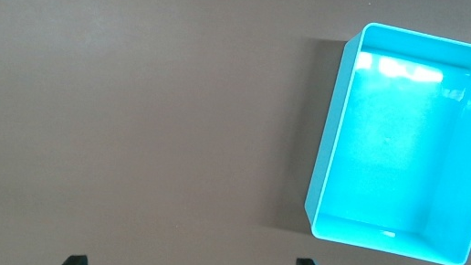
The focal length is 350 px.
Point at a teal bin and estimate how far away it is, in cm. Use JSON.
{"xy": [398, 136], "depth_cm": 60.5}
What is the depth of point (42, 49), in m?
0.606
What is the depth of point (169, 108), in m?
0.613
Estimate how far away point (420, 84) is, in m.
0.593
